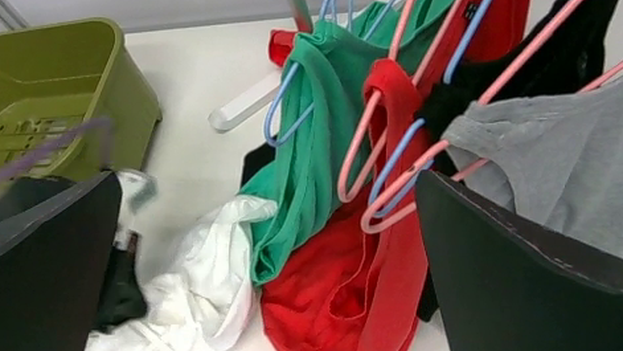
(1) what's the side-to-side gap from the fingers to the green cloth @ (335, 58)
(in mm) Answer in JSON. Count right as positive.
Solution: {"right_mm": 43}
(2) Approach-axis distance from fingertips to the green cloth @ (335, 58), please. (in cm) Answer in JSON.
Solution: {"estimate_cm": 15.9}
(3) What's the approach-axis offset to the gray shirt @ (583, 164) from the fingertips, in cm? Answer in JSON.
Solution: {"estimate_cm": 13.5}
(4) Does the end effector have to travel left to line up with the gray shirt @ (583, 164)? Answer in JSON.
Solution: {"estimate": false}
